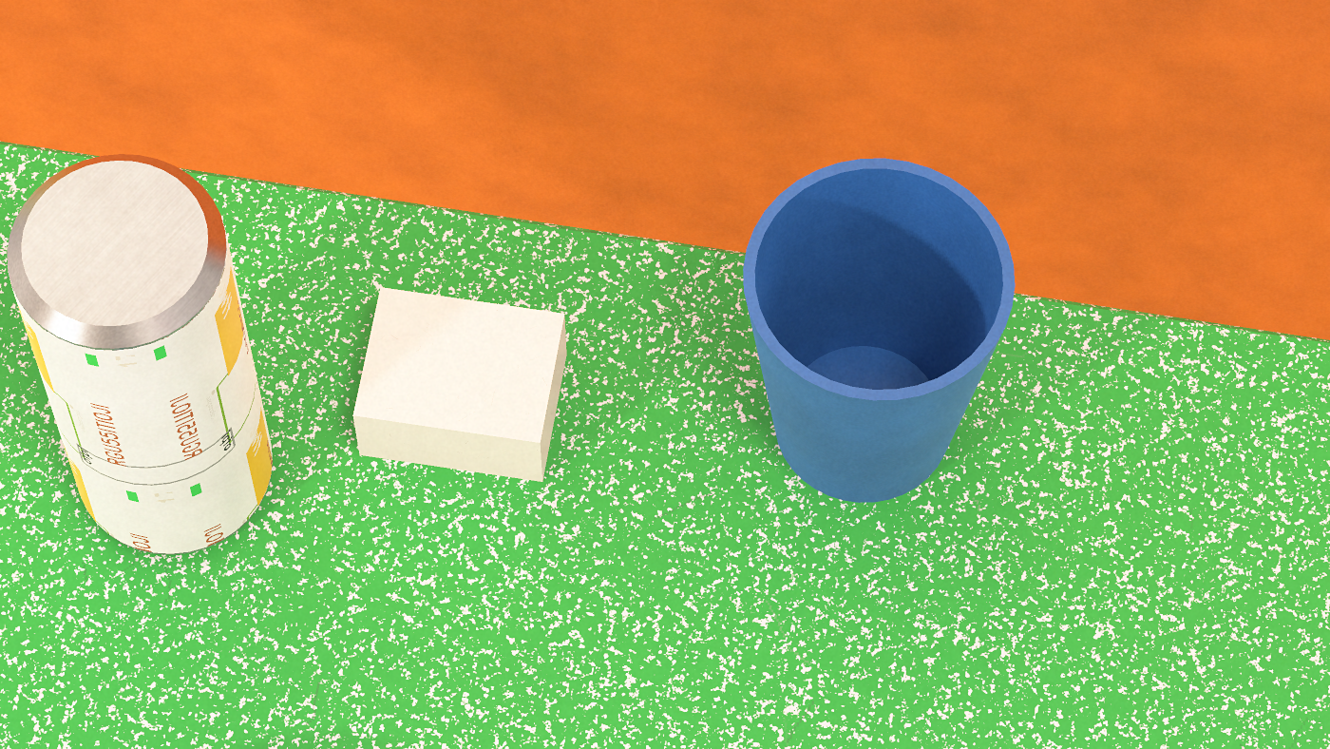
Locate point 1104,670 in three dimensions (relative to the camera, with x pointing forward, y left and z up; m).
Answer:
(1.042, -0.117, -0.079)

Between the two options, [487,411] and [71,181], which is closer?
[71,181]

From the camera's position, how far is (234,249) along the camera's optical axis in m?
1.095

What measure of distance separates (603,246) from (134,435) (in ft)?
0.558

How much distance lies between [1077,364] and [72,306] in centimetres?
29.3

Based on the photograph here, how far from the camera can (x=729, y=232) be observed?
5.029 ft

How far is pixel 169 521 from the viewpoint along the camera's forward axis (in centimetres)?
103.1

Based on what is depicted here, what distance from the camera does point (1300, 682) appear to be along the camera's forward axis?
1040 millimetres

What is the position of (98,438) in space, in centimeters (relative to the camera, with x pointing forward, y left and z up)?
(98.9, 14.3, -1.6)

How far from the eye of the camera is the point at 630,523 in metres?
1.060

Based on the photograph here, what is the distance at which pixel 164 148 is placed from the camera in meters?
1.549

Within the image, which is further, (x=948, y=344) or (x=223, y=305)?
(x=948, y=344)

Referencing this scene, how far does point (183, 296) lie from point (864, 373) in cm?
21.8

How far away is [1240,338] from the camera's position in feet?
3.557

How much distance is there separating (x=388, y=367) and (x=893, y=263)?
13.8 centimetres

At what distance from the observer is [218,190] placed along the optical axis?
1.103 m
